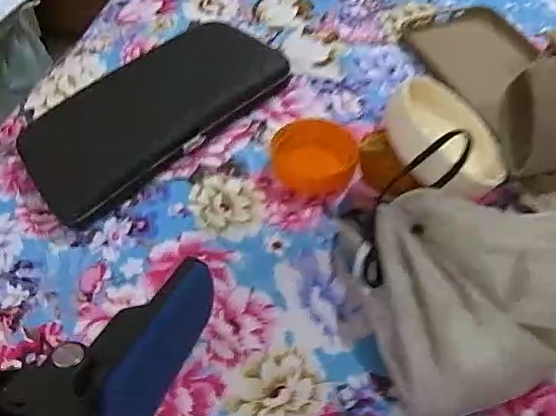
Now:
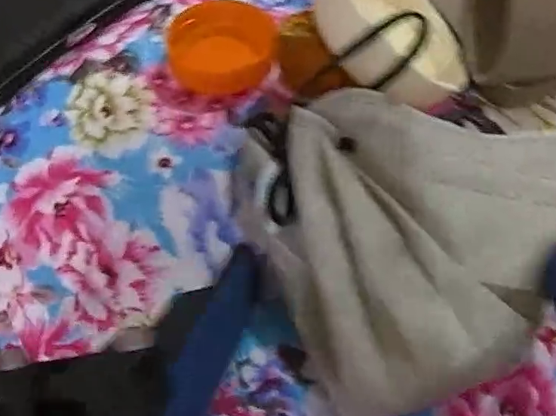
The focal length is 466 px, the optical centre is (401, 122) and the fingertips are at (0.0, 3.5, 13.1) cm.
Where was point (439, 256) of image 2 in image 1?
[487, 306]
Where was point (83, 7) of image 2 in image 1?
[195, 122]
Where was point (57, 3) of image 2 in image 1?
[171, 118]
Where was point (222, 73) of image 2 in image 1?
[316, 177]
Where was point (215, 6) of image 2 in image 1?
[304, 123]
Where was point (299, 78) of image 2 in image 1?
[380, 182]
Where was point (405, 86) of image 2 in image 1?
[459, 184]
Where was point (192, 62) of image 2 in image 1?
[291, 169]
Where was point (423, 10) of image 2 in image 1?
[469, 123]
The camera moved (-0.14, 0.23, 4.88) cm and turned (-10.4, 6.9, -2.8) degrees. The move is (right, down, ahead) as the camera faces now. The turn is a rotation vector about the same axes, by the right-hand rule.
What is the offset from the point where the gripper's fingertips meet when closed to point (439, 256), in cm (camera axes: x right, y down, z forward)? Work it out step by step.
Match in image 1: (487, 306)
Lens distortion: too large to triangulate
Depth ≈ 10.7 cm
Right of the camera = (x - centre x) · depth / focal length = (439 - 401) · 10.7 / 466 = 0.9 cm
Down from the camera = (y - centre y) · depth / focal length = (256 - 122) · 10.7 / 466 = 3.1 cm
From the fingertips = (right, down, depth) - fingertips = (0.9, 3.1, 10.7) - (0.0, 3.5, 13.1) = (0.9, -0.4, -2.4) cm
Between the fingers? yes
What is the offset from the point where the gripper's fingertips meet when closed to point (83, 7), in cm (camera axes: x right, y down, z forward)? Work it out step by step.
Match in image 1: (195, 122)
Lens distortion: too large to triangulate
Depth ≈ 14.7 cm
Right of the camera ≈ -12.4 cm
Down from the camera ≈ -4.5 cm
From the fingertips = (right, down, depth) - fingertips = (-12.4, -4.5, 14.7) - (0.0, 3.5, 13.1) = (-12.4, -8.0, 1.6) cm
Between the fingers? no
